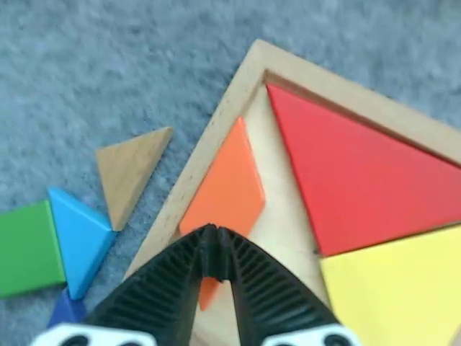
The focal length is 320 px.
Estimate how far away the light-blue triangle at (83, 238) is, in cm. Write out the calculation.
Physical span ≈ 2.3 cm
Opposite edges: (60, 244), (115, 232)
Span in pixels = √((115 − 60)² + (244 − 232)²) = 56 px
Depth = focal length × physical span / span in pixels = 320 × 2.3 / 56 = 13.1 cm
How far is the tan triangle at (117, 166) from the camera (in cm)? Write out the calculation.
Physical span ≈ 2.3 cm
Opposite edges: (96, 155), (146, 181)
Span in pixels = √((146 − 96)² + (181 − 155)²) = 56 px
Depth = focal length × physical span / span in pixels = 320 × 2.3 / 56 = 13.1 cm
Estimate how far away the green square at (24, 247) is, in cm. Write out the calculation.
Physical span ≈ 3.3 cm
Opposite edges: (16, 210), (33, 289)
Span in pixels = √((33 − 16)² + (289 − 210)²) = 81 px
Depth = focal length × physical span / span in pixels = 320 × 3.3 / 81 = 13.0 cm
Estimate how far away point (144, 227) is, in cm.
13.6
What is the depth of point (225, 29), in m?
0.14
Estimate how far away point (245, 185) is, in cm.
12.0
